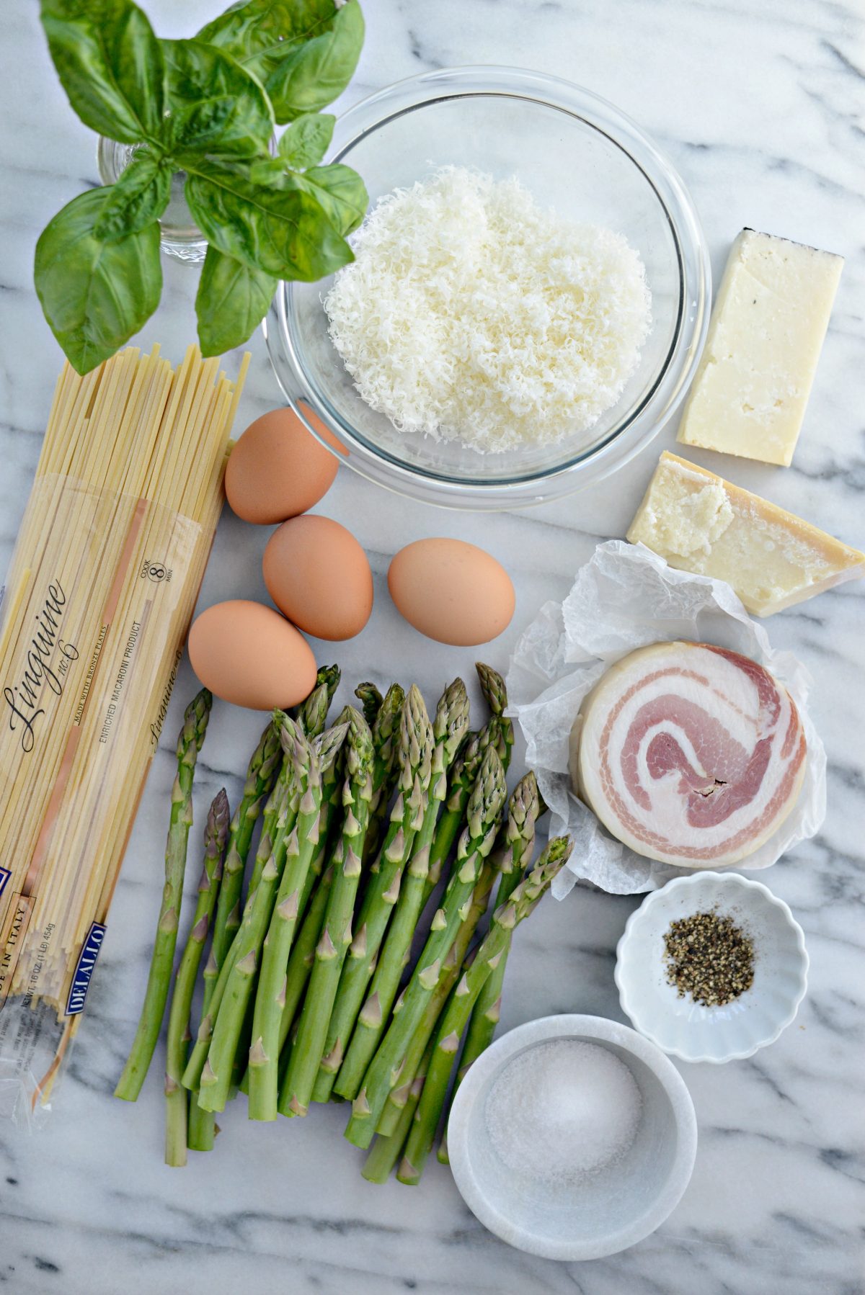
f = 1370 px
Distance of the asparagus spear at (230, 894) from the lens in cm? 58.7
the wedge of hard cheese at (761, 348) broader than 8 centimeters no
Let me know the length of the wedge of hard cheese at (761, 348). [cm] 9.3
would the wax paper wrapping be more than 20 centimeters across no
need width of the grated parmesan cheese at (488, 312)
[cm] 11.5
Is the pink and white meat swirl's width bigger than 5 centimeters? yes
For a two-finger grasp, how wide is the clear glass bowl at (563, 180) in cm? 17.4
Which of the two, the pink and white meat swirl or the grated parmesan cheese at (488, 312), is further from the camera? pink and white meat swirl
